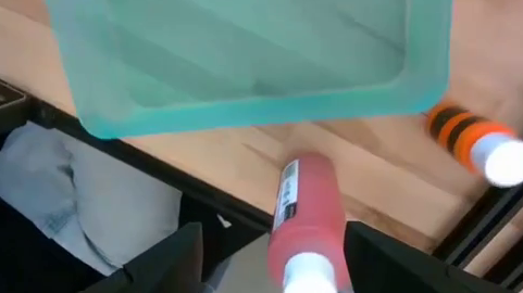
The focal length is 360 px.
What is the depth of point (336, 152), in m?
0.310
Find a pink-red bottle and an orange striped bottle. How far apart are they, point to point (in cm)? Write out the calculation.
Pink-red bottle: pixel (304, 236), depth ~ 19.7 cm
Orange striped bottle: pixel (477, 142), depth ~ 21.3 cm
Offset in the image plane ~ 12.1 cm
Depth offset = 21.3 - 19.7 = 1.6 cm
Total distance = sqrt(offset in the image plane**2 + depth offset**2) = sqrt(12.1**2 + 1.6**2) = 12.2 cm
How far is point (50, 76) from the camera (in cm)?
32.5
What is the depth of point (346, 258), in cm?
10.7
